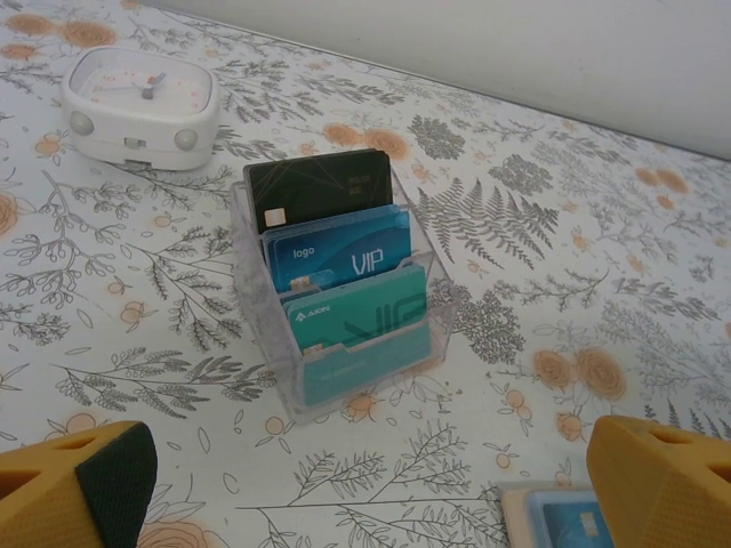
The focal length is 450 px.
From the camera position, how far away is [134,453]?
0.087 metres

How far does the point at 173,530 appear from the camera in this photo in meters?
0.197

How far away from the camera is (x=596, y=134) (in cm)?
53.2

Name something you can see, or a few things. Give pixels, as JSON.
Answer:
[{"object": "clear box", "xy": [260, 343]}]

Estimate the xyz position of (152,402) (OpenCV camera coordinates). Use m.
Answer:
(-0.105, 0.064, 0.224)

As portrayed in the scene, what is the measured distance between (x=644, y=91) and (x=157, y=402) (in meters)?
0.671

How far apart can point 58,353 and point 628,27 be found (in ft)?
2.099

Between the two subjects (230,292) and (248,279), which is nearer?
(248,279)

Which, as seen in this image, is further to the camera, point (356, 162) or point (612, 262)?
point (612, 262)

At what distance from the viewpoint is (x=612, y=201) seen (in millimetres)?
455

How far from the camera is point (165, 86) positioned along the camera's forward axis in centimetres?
31.3

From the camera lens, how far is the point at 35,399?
210 mm

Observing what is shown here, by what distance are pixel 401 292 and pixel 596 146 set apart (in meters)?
0.393

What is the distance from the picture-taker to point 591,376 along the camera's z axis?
31.5 centimetres

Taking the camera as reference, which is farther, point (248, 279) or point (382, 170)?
point (382, 170)

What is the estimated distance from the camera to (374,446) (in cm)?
24.3

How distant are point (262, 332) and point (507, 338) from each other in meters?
0.171

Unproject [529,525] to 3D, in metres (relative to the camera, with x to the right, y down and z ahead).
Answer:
(0.090, 0.134, 0.238)
